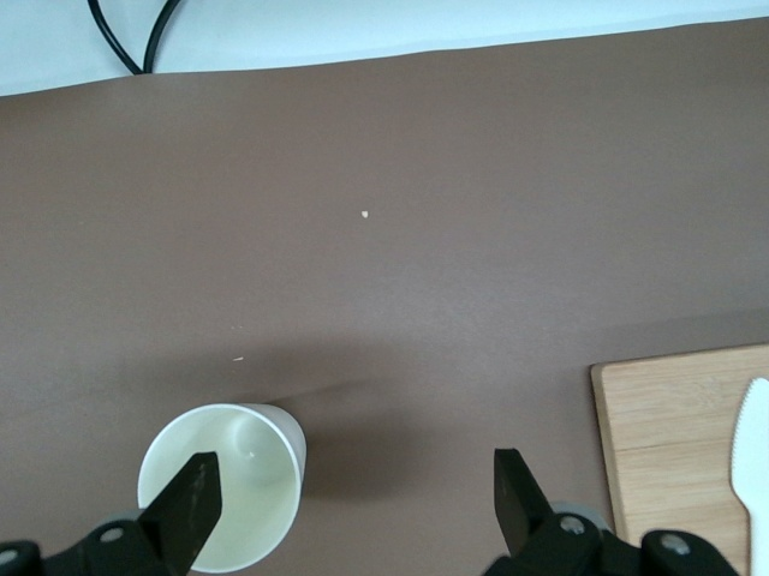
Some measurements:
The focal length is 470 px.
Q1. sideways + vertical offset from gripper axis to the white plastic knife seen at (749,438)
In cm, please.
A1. You'd move 23.5 cm right and 4.6 cm down.

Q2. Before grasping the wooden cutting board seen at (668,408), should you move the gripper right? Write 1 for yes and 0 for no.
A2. 1

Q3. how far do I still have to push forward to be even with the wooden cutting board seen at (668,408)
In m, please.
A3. Around 0.119 m to go.

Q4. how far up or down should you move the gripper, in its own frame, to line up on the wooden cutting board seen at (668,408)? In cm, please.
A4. Move 2.9 cm down.

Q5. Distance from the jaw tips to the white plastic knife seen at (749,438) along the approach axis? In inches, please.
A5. Roughly 4.5 in ahead of the tips.

